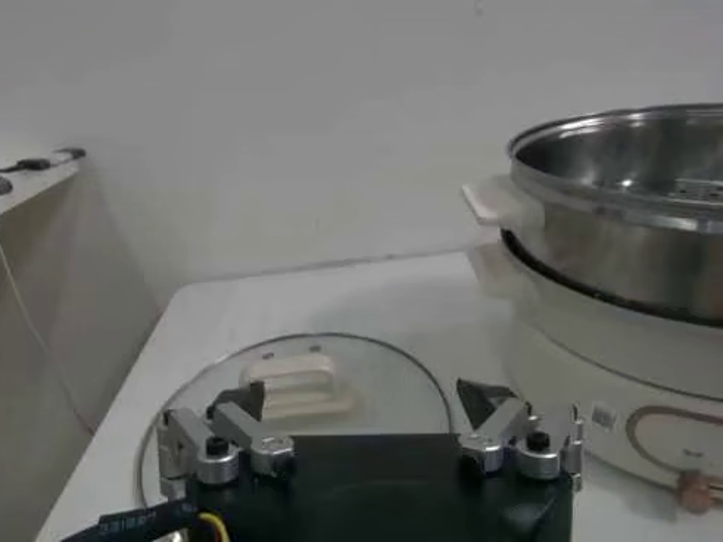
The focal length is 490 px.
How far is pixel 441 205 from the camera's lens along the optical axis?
721 mm

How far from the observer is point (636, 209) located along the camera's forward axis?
28.4 cm

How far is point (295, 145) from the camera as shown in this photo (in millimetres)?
670

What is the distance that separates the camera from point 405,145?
26.76 inches

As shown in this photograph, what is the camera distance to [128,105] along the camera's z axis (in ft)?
2.08

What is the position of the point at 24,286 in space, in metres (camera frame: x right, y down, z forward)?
(-0.531, 0.024, 0.728)

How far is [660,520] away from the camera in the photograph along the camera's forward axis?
0.34 metres

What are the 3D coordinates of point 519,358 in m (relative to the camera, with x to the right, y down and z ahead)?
(0.140, 0.079, 0.440)

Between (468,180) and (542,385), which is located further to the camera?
(468,180)

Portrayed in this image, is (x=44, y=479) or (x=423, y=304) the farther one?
(x=44, y=479)

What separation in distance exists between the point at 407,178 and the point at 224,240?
0.29 meters

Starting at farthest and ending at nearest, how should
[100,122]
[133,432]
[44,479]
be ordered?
[44,479] > [100,122] > [133,432]

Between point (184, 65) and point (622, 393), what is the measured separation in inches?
23.96

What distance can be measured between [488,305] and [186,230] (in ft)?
1.46

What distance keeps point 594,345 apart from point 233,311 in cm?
45.5

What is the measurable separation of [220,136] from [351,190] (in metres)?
0.20

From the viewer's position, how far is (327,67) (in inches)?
24.83

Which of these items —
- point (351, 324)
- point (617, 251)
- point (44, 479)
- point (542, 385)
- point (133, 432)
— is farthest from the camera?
point (44, 479)

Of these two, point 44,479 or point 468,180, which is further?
point 44,479

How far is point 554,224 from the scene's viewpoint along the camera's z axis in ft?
1.11

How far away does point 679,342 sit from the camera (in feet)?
0.99

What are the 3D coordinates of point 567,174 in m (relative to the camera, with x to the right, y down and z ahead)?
(0.201, -0.094, 0.483)

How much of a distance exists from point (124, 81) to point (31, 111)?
0.453 feet
